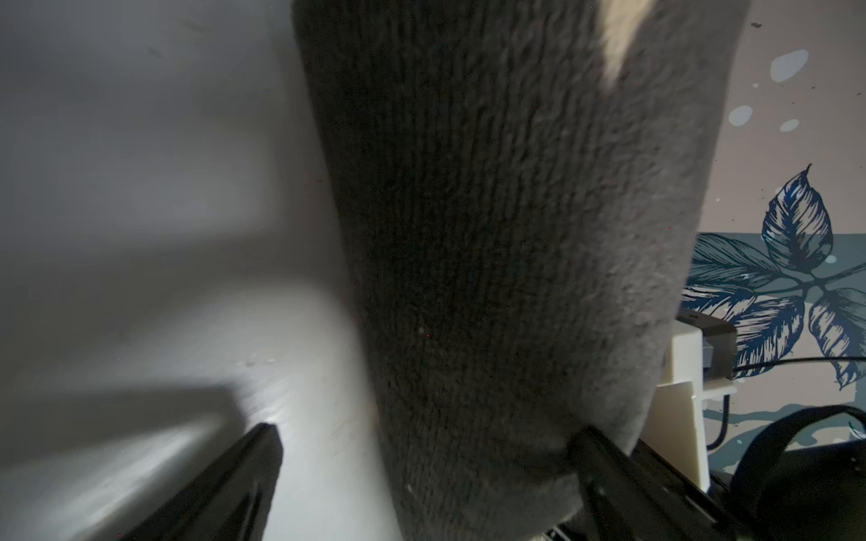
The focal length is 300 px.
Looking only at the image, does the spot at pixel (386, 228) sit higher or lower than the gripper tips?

higher

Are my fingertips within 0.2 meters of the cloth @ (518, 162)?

yep

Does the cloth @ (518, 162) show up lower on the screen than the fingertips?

nope

